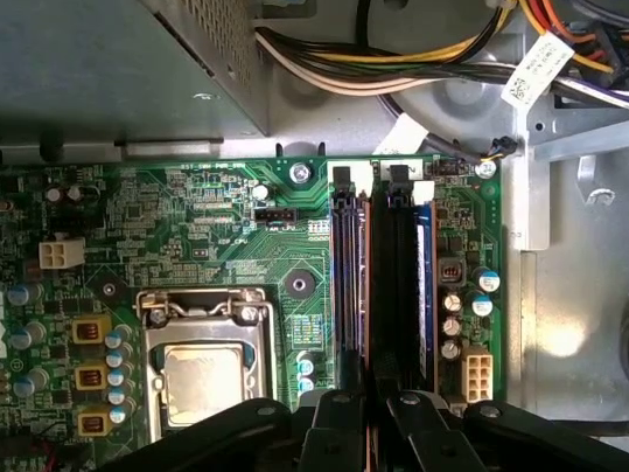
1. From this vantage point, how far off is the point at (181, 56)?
8.1 cm
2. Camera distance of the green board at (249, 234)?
18.1 cm
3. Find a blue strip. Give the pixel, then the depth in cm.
(428, 292), 15.0 cm
